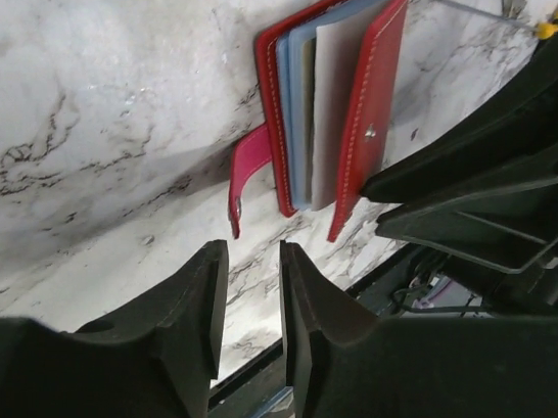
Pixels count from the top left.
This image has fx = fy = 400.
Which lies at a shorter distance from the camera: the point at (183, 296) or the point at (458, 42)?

point at (183, 296)

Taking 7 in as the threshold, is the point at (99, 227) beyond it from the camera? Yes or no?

No

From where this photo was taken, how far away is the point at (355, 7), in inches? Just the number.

6.3

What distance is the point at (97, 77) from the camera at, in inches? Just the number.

4.7

